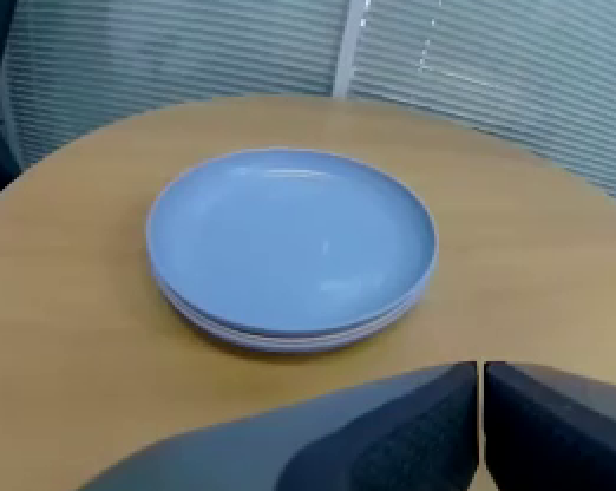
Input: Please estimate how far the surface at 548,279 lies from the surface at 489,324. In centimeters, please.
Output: Straight line: 11.9cm.
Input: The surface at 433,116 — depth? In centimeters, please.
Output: That's 75.0cm.
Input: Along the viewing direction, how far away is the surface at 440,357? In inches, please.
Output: Maybe 11.1in.
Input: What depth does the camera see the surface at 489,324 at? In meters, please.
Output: It's roughly 0.306m from the lens.
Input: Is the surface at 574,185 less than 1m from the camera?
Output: yes
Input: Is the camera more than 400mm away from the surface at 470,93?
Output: yes
